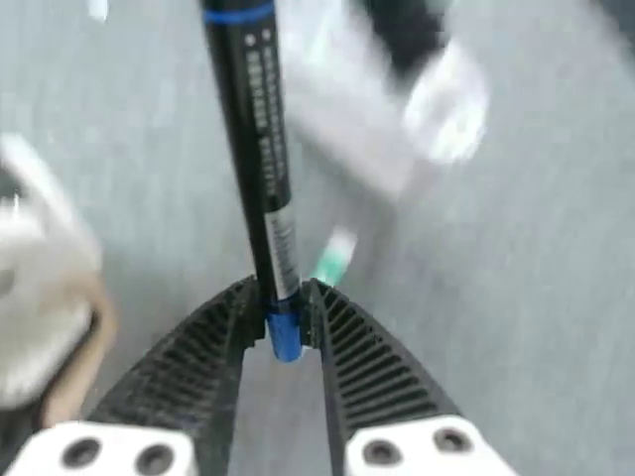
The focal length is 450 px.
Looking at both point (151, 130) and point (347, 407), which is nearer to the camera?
point (347, 407)

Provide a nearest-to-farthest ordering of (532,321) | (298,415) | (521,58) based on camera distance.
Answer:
(298,415), (532,321), (521,58)

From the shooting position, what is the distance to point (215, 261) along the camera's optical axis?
0.317 m

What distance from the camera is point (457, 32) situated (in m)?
0.419

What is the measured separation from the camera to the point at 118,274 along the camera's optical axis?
0.996 feet

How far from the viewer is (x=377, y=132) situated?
14.57 inches

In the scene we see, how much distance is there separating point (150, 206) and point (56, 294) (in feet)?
0.293

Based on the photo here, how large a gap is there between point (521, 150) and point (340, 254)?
0.187 m

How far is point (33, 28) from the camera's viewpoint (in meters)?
0.355

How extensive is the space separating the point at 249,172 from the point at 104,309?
23.8 cm

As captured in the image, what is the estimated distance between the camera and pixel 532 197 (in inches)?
14.66

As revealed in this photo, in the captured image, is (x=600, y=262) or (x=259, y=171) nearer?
(x=259, y=171)

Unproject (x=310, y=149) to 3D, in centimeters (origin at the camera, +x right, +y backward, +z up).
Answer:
(-0.2, -35.6, 6.5)

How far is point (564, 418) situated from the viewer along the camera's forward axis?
31.5 cm

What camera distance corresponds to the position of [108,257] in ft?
1.005

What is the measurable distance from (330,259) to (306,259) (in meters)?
0.018

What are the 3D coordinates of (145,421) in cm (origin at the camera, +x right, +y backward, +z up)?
(-3.0, -8.1, -3.4)
